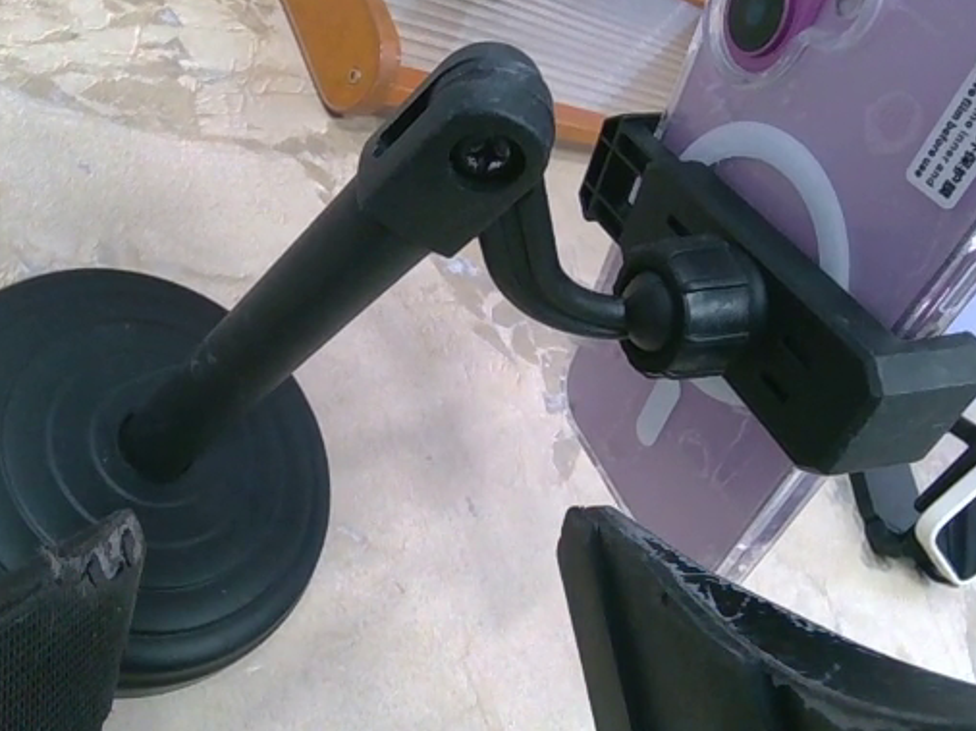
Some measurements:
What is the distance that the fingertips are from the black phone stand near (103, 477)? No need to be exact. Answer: ~8 centimeters.
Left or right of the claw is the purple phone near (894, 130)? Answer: Right.
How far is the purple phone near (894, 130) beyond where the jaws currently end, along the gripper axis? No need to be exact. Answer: ~4 centimeters.
